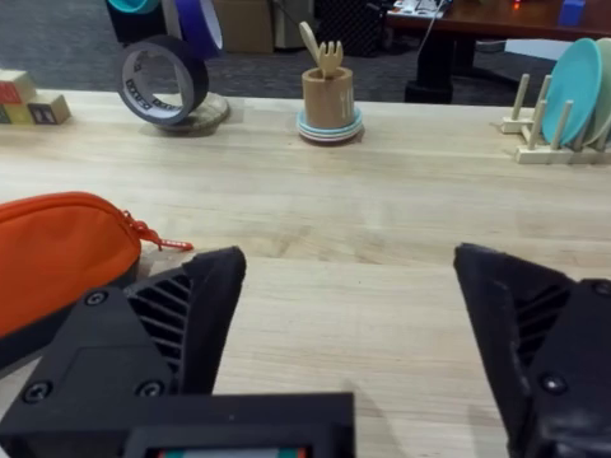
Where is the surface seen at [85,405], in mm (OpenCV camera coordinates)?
(-48, 39, 108)

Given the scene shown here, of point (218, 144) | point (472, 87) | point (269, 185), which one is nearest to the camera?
point (269, 185)

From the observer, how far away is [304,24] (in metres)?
0.529

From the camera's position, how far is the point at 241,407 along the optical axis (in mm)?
99

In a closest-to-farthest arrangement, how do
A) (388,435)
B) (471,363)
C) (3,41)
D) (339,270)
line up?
(388,435) < (471,363) < (339,270) < (3,41)

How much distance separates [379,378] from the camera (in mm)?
317

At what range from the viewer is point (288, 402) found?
98 mm

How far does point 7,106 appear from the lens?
0.610 m

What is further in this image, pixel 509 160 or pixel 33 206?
pixel 509 160

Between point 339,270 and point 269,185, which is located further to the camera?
point 269,185

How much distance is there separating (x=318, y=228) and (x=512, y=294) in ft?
0.999

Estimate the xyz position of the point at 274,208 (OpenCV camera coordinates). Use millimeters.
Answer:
(-30, -21, 466)

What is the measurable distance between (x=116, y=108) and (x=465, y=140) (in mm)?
460

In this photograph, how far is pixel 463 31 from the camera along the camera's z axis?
1211mm

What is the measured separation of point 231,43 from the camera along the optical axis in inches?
124.70

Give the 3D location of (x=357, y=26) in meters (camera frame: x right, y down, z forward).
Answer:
(0.338, -1.327, 3.001)

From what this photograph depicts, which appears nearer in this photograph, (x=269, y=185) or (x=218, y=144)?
(x=269, y=185)

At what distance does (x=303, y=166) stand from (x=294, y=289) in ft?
0.597

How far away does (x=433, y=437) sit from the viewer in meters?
0.284

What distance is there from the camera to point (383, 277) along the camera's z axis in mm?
386

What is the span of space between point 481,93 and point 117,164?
2.420 m

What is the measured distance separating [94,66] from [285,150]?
2.951 metres

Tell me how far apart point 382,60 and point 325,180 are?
2.745 meters
